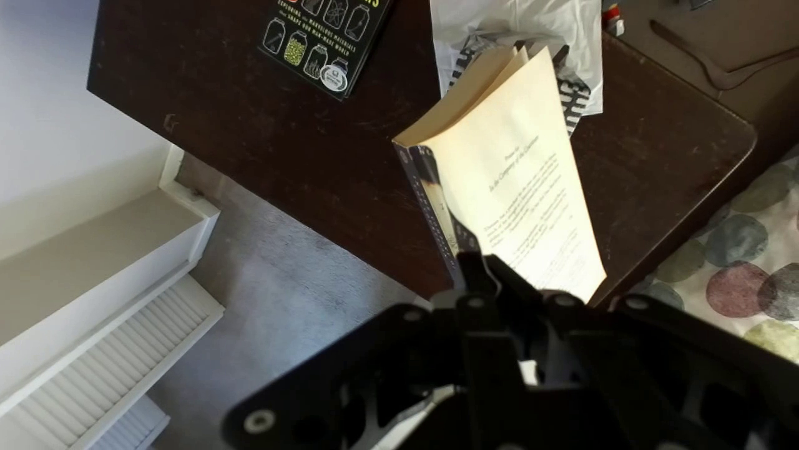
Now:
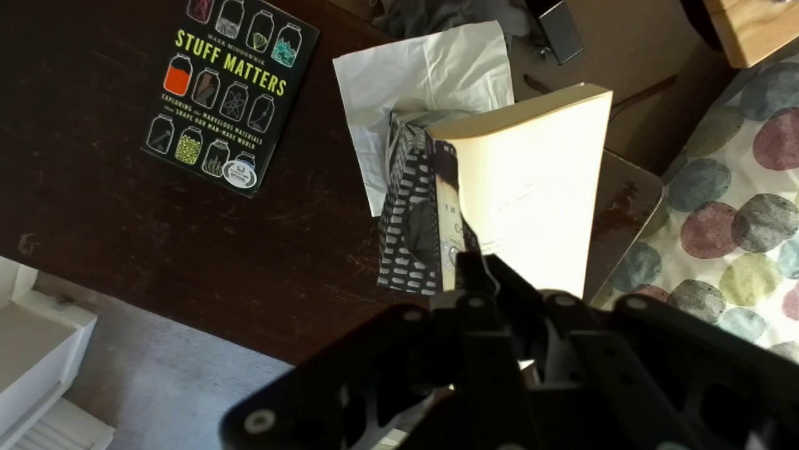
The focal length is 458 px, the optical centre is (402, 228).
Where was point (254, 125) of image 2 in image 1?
[350, 34]
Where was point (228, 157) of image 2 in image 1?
[326, 62]
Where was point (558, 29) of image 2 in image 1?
out of view
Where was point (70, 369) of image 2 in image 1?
[196, 251]
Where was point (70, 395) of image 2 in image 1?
[194, 273]
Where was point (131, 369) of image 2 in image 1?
[241, 261]
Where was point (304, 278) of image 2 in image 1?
[378, 182]
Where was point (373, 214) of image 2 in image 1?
hidden
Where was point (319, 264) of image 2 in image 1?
[393, 171]
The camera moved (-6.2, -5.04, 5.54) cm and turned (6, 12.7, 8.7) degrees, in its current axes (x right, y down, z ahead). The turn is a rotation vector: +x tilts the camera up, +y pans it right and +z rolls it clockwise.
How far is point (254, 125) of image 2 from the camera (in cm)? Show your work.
In image 1: (350, 34)
Lens distortion: small
Corrected for the turn = (350, 34) rotated by (-6, -12.7, -8.7) degrees = (221, 97)
Shift in x = 221 - 254 = -33 px
Pixels from centre = 221 - 402 = -181 px
Depth = (focal length * move right - pixels from centre * move ahead) / shift = (458 * (-6.2) - (-181) * 5.54) / (-33) = (-2839.6 - (-1002.74)) / (-33) = -1836.86 / (-33) = 55.7 cm
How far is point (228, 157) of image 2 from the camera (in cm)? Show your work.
In image 1: (326, 62)
Lens distortion: small
Corrected for the turn = (326, 62) rotated by (-6, -12.7, -8.7) degrees = (198, 127)
Shift in x = 198 - 228 = -30 px
Pixels from centre = 198 - 402 = -204 px
Depth = (focal length * move right - pixels from centre * move ahead) / shift = (458 * (-6.2) - (-204) * 5.54) / (-30) = (-2839.6 - (-1130.16)) / (-30) = -1709.44 / (-30) = 57.0 cm
